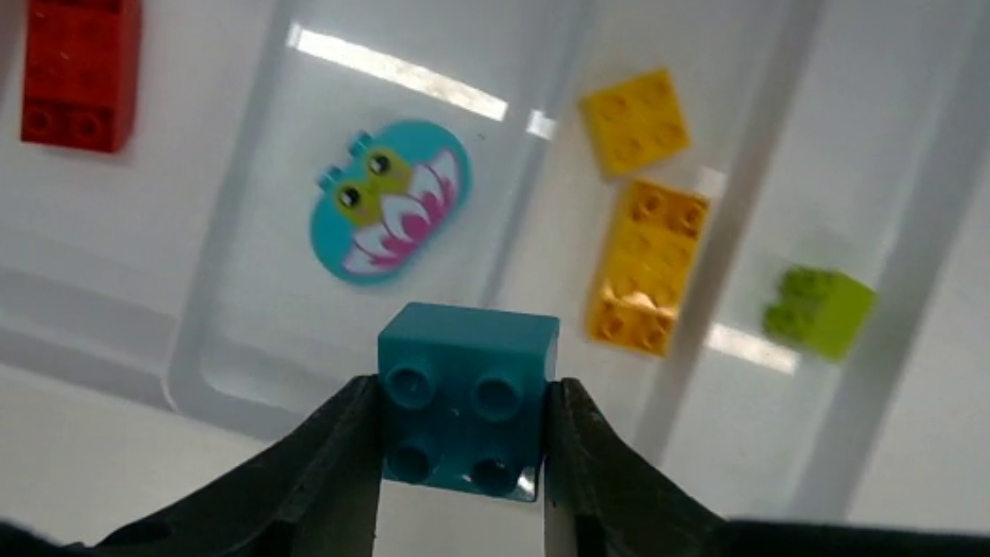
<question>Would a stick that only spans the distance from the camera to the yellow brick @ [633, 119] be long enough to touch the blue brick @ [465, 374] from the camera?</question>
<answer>Yes</answer>
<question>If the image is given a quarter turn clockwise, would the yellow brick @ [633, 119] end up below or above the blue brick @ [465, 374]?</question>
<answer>Below</answer>
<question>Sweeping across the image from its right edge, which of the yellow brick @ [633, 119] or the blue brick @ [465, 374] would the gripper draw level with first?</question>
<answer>The yellow brick</answer>
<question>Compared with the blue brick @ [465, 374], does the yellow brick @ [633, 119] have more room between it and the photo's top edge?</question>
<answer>No</answer>
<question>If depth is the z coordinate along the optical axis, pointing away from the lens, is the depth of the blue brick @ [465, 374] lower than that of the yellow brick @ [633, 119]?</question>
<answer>Yes</answer>
